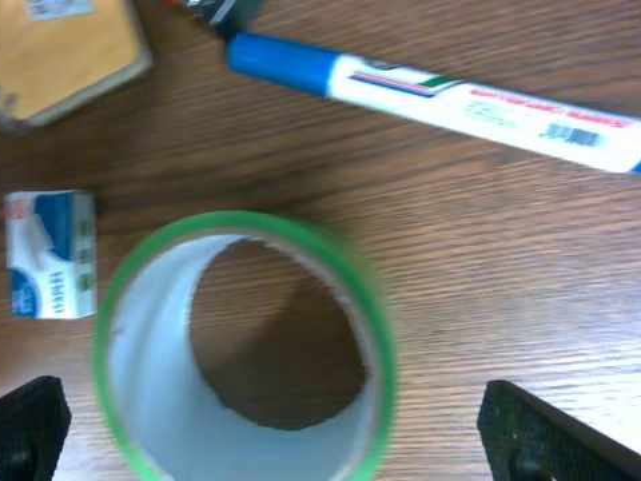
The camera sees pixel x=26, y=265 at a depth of 6.5 in.
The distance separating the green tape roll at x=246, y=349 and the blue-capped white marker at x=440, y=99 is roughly 4.5 in.
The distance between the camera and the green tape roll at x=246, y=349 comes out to 6.6 in.
